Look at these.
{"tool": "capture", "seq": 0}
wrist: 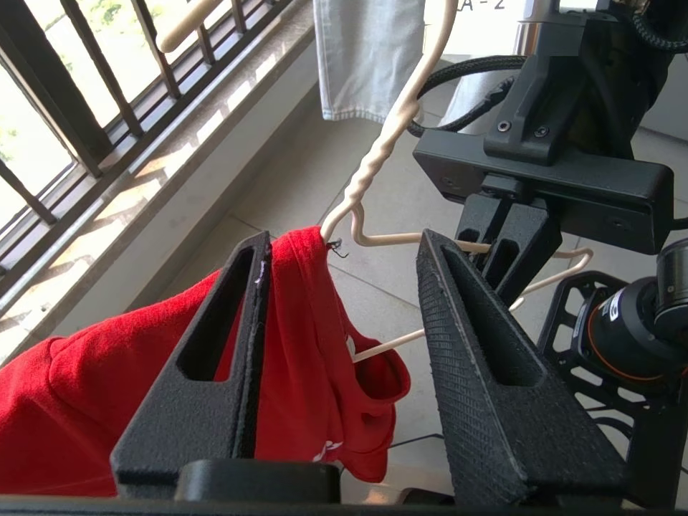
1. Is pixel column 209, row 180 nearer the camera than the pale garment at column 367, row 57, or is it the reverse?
The pale garment at column 367, row 57 is nearer.
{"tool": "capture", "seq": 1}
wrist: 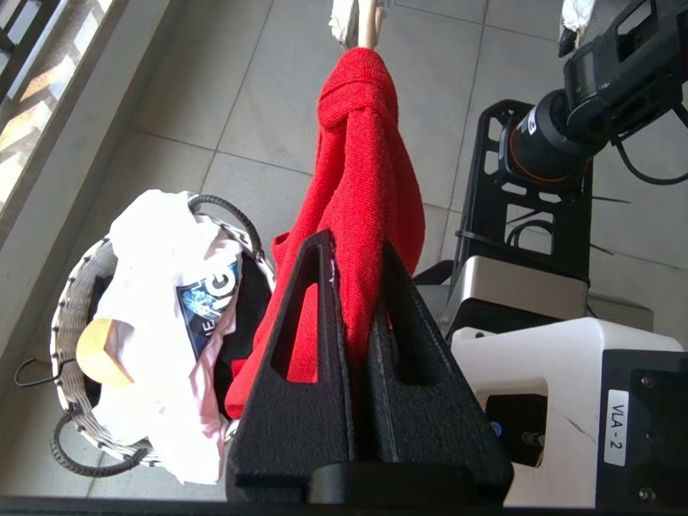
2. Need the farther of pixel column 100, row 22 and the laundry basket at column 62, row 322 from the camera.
Pixel column 100, row 22 is farther.
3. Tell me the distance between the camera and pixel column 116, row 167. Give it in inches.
Maybe 46.0 inches.
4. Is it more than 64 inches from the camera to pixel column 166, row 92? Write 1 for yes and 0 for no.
0
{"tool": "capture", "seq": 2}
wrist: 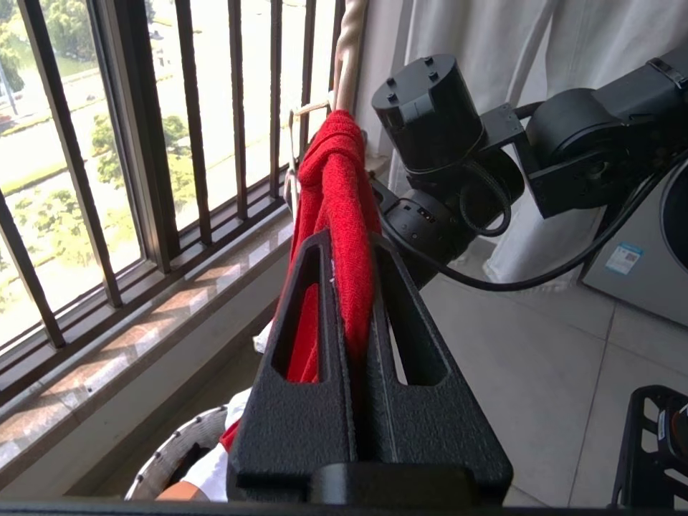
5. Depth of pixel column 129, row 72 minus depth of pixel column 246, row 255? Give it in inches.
Approximately -18.2 inches.
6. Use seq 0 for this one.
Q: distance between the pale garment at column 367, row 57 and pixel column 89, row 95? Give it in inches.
Straight line: 21.7 inches.
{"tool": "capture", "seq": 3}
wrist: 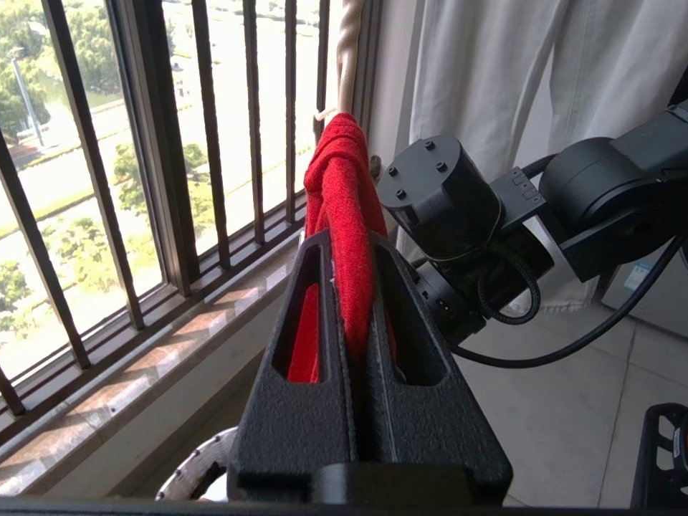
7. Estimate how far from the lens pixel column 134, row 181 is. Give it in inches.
Depth: 35.1 inches.
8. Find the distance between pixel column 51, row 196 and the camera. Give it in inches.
Roughly 28.5 inches from the viewpoint.
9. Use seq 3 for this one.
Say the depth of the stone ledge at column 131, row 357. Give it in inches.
Around 37.0 inches.
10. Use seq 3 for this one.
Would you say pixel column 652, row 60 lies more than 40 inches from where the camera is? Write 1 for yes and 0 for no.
0
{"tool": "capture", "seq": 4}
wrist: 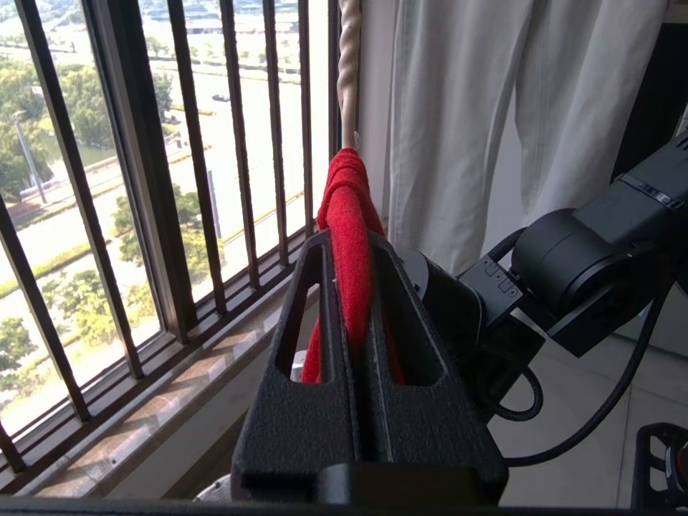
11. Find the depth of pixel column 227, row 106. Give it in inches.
It's roughly 40.5 inches from the lens.
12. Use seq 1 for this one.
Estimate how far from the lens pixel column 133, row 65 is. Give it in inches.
It's about 45.0 inches away.
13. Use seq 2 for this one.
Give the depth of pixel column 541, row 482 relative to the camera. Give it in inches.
Its depth is about 43.9 inches.
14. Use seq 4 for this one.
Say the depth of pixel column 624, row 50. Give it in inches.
Around 26.5 inches.
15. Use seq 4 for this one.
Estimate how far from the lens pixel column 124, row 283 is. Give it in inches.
About 37.1 inches from the camera.
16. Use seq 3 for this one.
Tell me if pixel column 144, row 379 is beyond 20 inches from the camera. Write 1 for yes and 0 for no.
1
